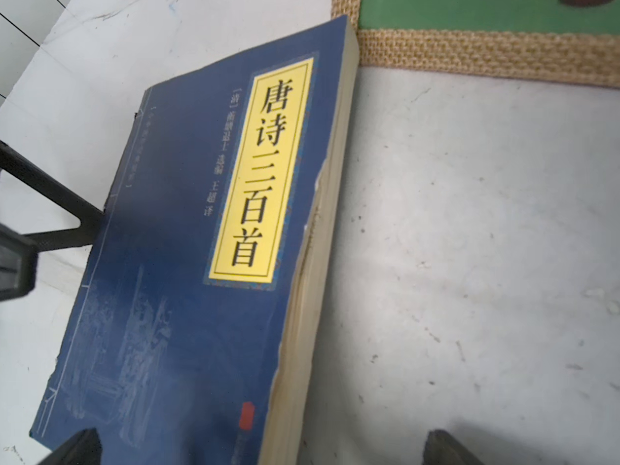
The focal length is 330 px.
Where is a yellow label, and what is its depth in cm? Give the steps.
Location: (259, 190)
Edge pixels: (240, 281), (284, 67)
Apparent size = √((284 - 240)² + (281 - 67)²) = 218 px
True size ≈ 8.9 cm
Distance = focal length × true size / apparent size = 330 × 8.9 / 218 = 13.5 cm
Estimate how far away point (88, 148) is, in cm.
26.7
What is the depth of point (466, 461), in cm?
7.9
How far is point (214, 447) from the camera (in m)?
0.107
